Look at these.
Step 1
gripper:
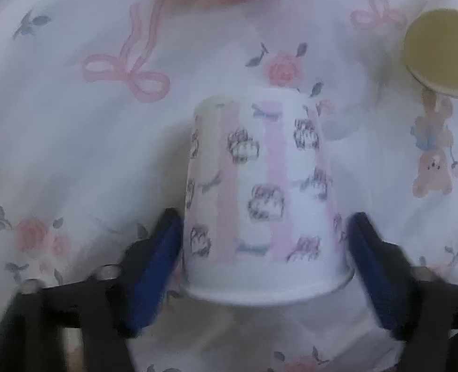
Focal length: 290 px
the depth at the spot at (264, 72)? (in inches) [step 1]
5.8
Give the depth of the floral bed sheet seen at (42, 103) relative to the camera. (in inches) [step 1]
4.7
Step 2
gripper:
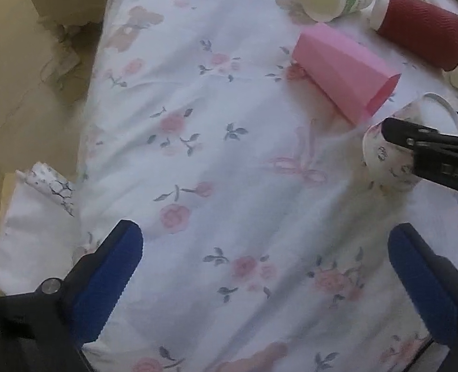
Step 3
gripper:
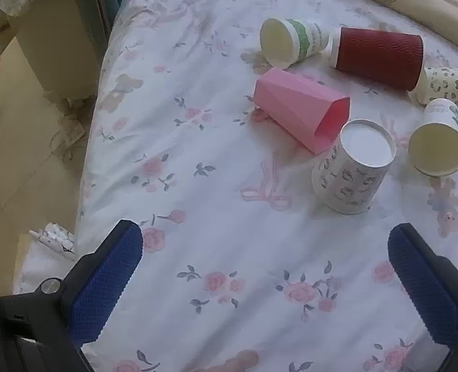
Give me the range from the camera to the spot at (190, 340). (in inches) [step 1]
5.4
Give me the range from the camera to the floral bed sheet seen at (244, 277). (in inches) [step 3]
9.1
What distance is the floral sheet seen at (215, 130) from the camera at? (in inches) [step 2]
9.4
